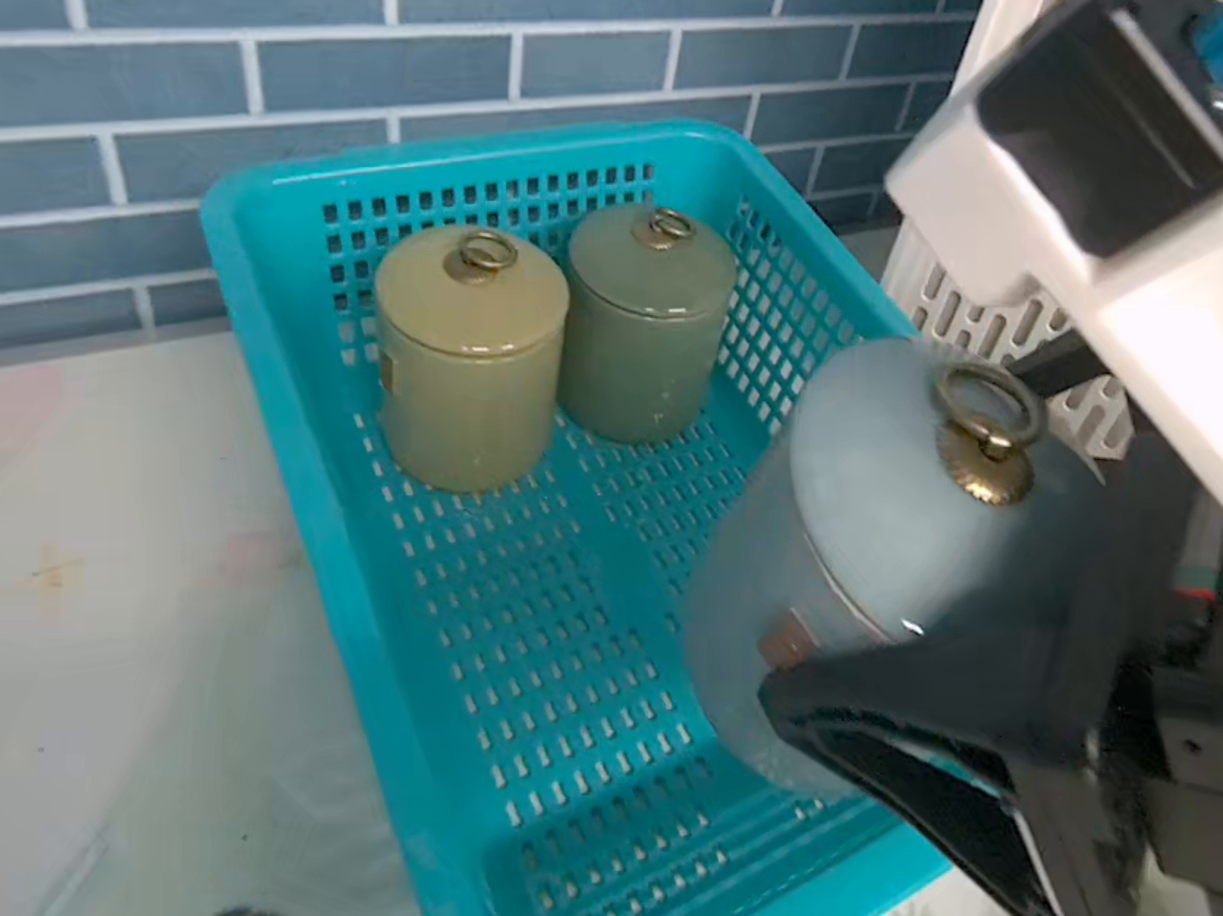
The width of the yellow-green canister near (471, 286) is 0.073 m.
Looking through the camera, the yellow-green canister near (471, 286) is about 0.411 m away.
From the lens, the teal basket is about 0.353 m away.
